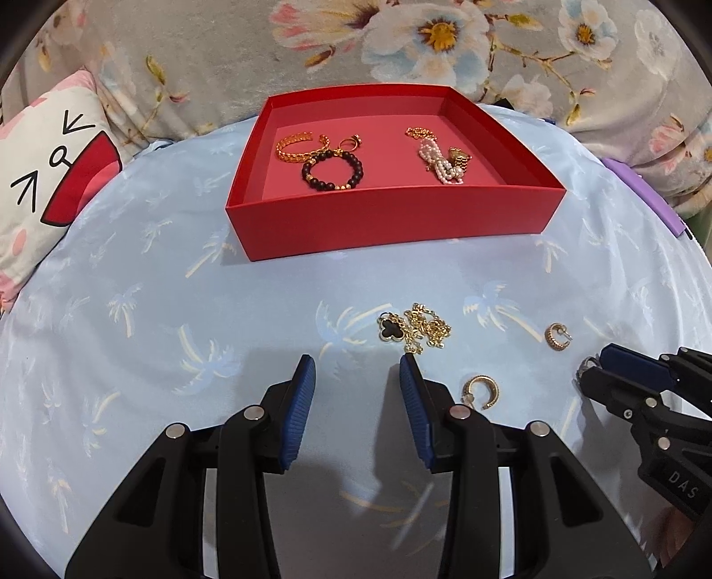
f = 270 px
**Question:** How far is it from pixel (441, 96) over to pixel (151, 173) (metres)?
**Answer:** 0.423 m.

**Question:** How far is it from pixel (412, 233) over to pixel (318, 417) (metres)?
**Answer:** 0.128 m.

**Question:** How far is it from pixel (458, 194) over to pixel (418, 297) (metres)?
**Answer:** 0.069 m.

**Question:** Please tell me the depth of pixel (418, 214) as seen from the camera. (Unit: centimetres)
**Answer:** 16.5 cm.

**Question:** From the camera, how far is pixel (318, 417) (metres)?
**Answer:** 0.114 m.

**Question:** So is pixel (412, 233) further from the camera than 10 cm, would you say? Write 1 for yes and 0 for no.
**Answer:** 1

